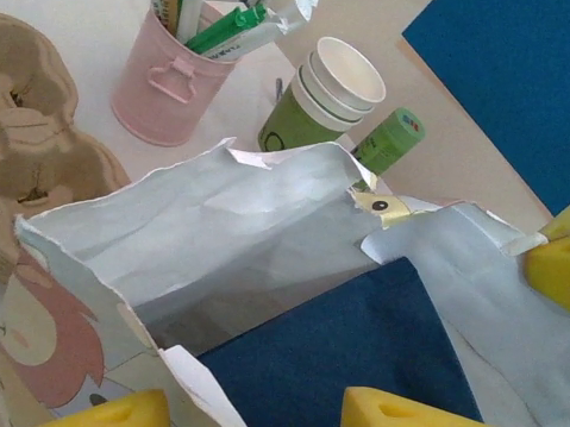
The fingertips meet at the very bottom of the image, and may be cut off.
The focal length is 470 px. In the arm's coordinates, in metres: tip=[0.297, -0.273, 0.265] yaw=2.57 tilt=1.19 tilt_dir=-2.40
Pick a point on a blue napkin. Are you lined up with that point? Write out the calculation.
Blue napkin: at (343, 351)
Spot straight below the gripper: below the image
Offset right in the image ~ 0.083 m
Offset up in the image ~ 0.057 m
Image right, in the arm's axes = (cos(yaw), sin(yaw)) = (cos(2.57), sin(2.57)) = (-0.841, 0.541)
Image up, in the arm's axes = (-sin(yaw), cos(yaw)) = (-0.541, -0.841)
Move = offset right * image right + offset up * image up = 0.083 * (-0.841, 0.541) + 0.057 * (-0.541, -0.841) = (-0.101, -0.003) m
New position = tip + move = (0.297, -0.273) + (-0.101, -0.003) = (0.196, -0.276) m
Length of the move = sqrt((-0.101)**2 + (-0.003)**2) = 0.101 m
Lined up (within 0.02 m)? 0.101 >= 0.02, so no
